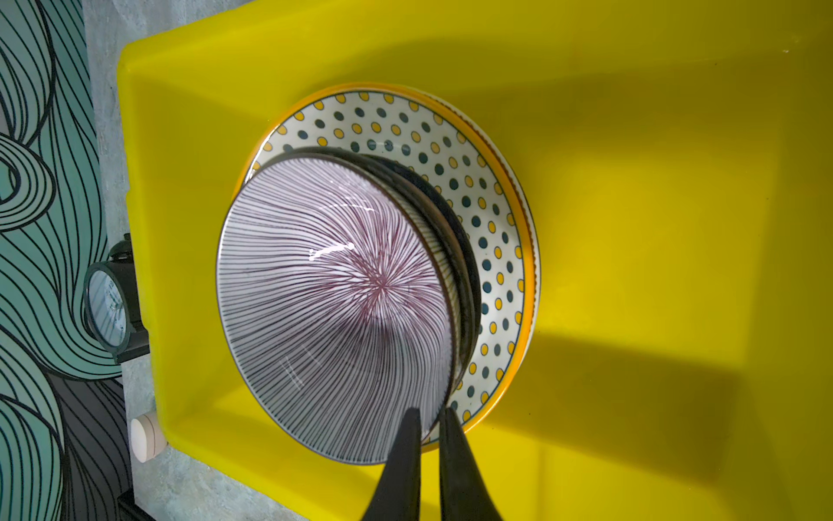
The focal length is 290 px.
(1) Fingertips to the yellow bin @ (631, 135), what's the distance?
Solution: Roughly 17.0cm.
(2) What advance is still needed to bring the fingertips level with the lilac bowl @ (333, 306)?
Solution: 6.8cm forward.
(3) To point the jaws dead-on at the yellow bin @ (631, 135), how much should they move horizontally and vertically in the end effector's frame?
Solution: 11.2cm right, 7.1cm up.
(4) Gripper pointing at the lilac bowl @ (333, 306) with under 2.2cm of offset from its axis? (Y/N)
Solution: N
